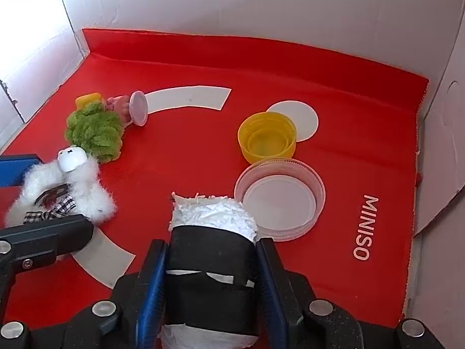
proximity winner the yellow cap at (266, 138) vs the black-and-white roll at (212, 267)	black-and-white roll
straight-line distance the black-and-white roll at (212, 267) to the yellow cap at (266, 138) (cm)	8.2
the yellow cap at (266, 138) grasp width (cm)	3.1
